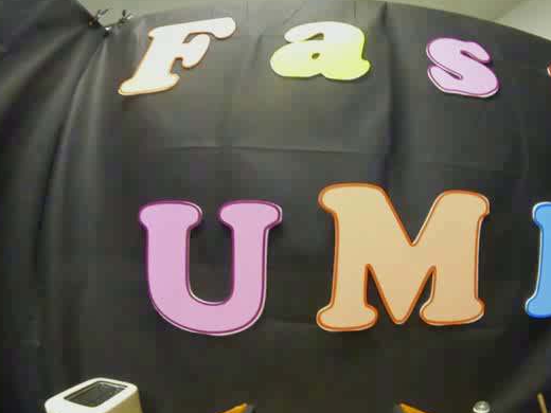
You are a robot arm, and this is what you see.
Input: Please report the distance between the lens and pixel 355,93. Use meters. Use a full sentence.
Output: The range from the camera to pixel 355,93 is 0.74 meters.
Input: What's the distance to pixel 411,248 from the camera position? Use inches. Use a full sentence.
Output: Relative to the camera, pixel 411,248 sits at a depth of 25 inches.
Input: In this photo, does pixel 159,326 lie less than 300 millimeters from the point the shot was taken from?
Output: No.
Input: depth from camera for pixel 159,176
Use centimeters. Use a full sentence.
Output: In this image, the depth of pixel 159,176 is roughly 75 centimeters.
